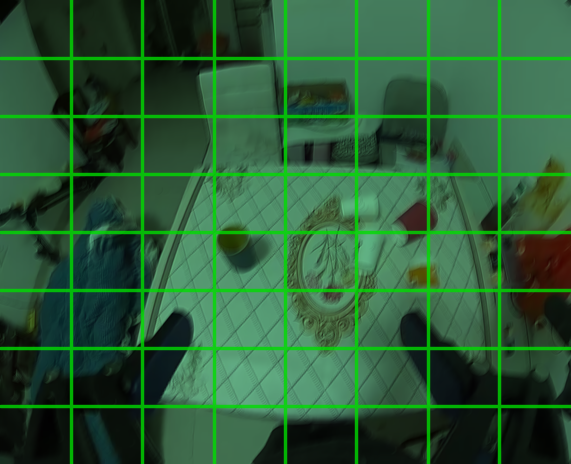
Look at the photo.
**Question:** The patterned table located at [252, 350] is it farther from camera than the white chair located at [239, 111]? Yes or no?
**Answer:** No

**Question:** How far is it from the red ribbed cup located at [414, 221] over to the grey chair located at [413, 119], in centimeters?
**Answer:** About 97.0 cm.

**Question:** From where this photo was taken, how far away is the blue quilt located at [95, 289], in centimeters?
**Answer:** Approximately 80.5 cm.

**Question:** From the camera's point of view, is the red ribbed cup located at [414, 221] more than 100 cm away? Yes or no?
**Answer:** No

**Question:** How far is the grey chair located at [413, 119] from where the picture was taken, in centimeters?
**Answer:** 119.6 cm from the camera.

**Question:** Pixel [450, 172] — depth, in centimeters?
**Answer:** Maybe 112.6 cm.

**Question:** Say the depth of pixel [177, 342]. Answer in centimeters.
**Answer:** Depth: 10.1 cm.

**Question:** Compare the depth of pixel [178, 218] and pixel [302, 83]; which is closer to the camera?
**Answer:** Closer: pixel [178, 218]

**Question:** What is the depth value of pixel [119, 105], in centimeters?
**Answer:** It's about 292.6 cm away.

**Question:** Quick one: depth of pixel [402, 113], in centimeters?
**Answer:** Somewhere near 119.5 cm.

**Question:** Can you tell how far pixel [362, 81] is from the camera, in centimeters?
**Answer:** Pixel [362, 81] sits about 114.7 cm away.

